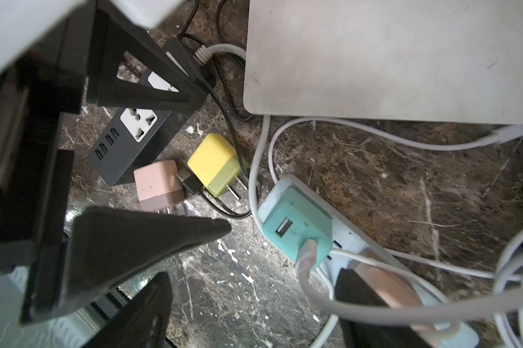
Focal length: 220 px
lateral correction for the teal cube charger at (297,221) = Right
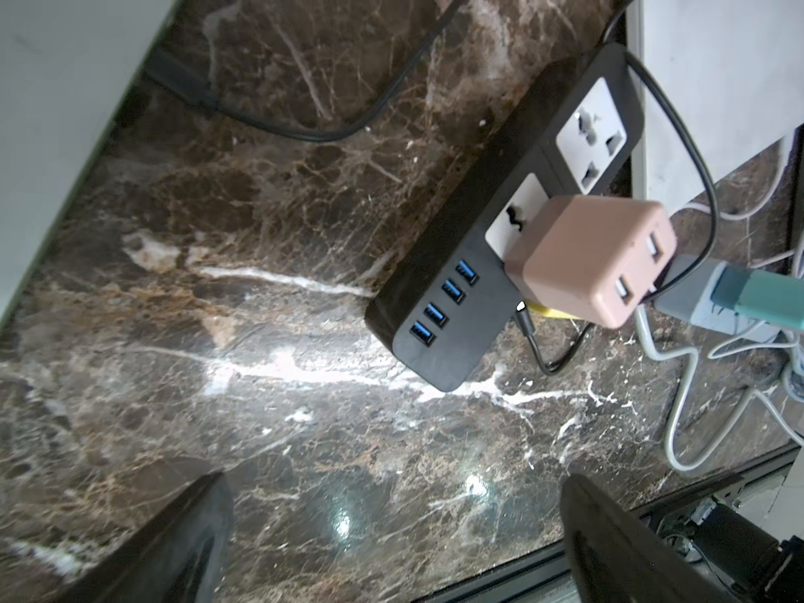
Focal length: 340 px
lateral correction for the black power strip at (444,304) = Right
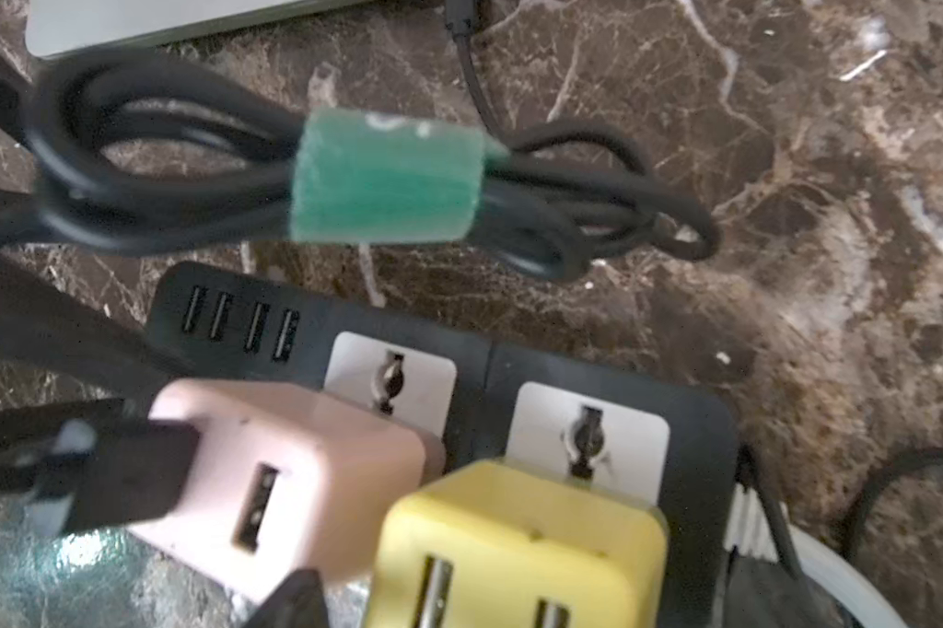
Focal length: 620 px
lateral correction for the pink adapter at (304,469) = Left
